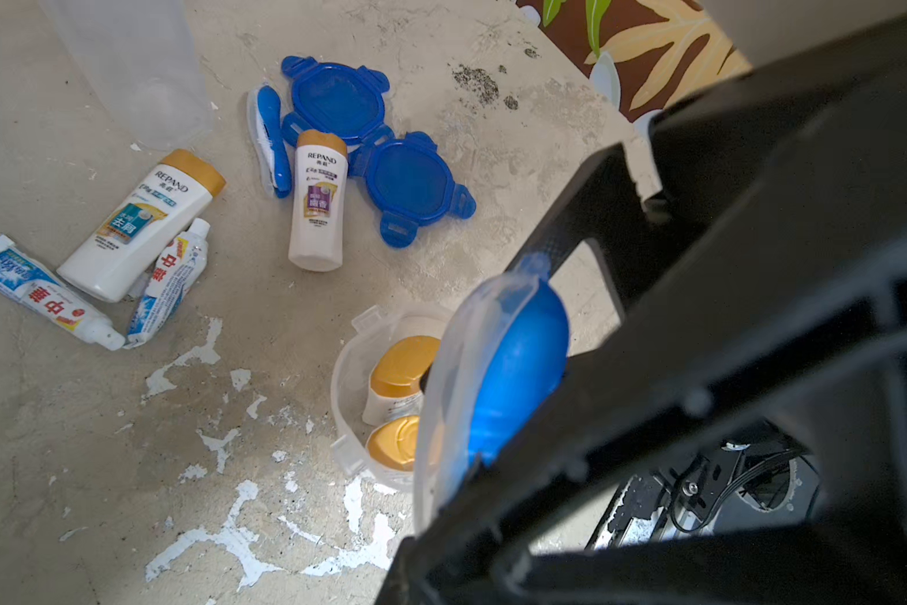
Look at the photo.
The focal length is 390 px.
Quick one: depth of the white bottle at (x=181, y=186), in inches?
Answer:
The white bottle at (x=181, y=186) sits about 11.3 inches away.
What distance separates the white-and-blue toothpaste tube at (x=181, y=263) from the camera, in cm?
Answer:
The white-and-blue toothpaste tube at (x=181, y=263) sits about 28.1 centimeters away.
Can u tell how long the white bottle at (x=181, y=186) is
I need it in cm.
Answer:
Around 11.9 centimeters, longest side.
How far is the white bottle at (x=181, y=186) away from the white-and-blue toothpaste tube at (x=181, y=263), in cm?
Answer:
Roughly 5.5 centimeters in a straight line.
